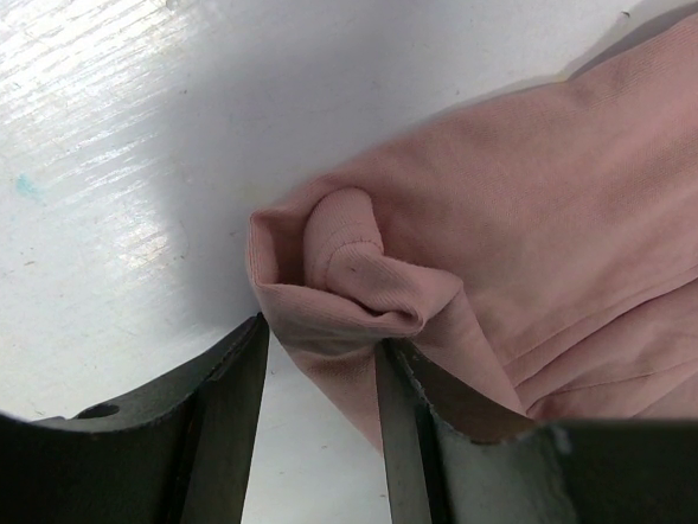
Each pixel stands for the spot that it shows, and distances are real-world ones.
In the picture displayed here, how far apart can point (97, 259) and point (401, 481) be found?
10.0 cm

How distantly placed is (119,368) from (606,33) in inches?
6.91

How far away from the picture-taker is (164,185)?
0.122m

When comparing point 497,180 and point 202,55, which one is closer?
point 202,55

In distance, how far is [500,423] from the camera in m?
0.070

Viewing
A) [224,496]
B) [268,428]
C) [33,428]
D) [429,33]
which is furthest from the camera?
[268,428]

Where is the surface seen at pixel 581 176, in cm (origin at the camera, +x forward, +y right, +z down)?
(14.4, 7.1, -2.6)

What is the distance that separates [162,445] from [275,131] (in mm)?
84

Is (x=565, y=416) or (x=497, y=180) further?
(x=565, y=416)

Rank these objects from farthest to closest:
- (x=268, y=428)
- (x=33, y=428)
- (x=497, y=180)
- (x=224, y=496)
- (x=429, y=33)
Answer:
(x=268, y=428), (x=497, y=180), (x=429, y=33), (x=224, y=496), (x=33, y=428)

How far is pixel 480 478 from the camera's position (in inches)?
1.91

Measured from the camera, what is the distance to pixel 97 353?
0.472 feet

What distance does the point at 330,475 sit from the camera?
201 millimetres

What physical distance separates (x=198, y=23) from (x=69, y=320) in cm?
9.3

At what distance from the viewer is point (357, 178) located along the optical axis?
0.131 m

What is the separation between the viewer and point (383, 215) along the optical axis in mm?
138

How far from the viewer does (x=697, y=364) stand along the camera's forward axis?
0.613 feet

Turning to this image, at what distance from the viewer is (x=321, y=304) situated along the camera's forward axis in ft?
0.400

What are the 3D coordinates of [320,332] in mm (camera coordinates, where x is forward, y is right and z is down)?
(128, -8, 20)

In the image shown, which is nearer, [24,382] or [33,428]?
[33,428]

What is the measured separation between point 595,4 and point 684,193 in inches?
2.77

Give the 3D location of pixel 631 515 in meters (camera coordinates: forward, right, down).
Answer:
(0.030, 0.018, 0.016)

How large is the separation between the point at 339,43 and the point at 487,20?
0.127 ft
